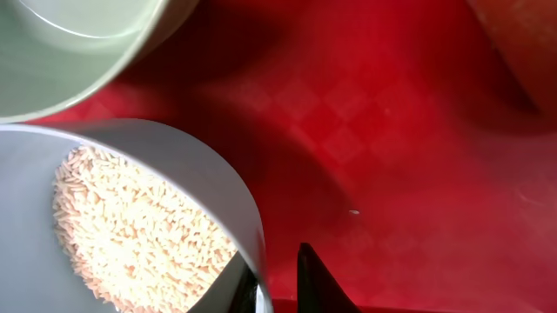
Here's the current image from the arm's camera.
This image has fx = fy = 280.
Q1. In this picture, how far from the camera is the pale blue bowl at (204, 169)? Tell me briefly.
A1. Somewhere near 9.2 cm.

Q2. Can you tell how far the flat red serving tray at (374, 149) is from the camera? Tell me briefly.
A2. Approximately 10.6 cm.

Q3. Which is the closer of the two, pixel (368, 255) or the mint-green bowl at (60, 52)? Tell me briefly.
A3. It looks like the mint-green bowl at (60, 52) is nearer.

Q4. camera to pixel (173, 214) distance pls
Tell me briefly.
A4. 12.3 cm, roughly.

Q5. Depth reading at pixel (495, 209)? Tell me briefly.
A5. About 11.0 cm from the camera.

